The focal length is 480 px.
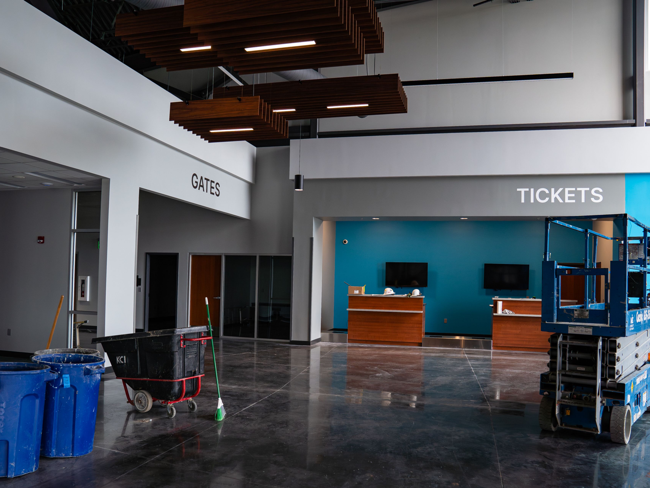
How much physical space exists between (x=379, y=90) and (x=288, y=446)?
16.3 feet

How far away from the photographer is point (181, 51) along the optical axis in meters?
6.03

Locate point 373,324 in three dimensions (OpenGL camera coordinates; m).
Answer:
(1.10, -1.82, -10.88)

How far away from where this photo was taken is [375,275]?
475 inches

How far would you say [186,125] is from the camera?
7335mm

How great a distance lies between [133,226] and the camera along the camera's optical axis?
7487mm

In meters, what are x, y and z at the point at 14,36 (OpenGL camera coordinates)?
(-3.28, 2.20, -5.24)

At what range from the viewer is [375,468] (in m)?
3.84

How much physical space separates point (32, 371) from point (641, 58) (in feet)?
36.6

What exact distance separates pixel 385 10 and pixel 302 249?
5751 millimetres

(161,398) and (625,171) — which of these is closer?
(161,398)

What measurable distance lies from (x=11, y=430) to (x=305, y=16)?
4.21 metres

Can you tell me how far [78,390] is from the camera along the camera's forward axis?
12.9 feet

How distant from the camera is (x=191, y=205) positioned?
12.0 m

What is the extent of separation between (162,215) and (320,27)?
340 inches

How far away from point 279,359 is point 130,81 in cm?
518

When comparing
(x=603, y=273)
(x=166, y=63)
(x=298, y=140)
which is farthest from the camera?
(x=298, y=140)

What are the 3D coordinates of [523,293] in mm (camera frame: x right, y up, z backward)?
(4675, -1163, -11263)

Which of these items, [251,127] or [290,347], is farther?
[290,347]

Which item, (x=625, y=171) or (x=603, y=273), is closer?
(x=603, y=273)

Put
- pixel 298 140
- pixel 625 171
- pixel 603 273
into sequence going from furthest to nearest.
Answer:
pixel 298 140, pixel 625 171, pixel 603 273

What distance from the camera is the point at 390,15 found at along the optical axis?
35.9 ft

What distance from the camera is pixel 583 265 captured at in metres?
11.0
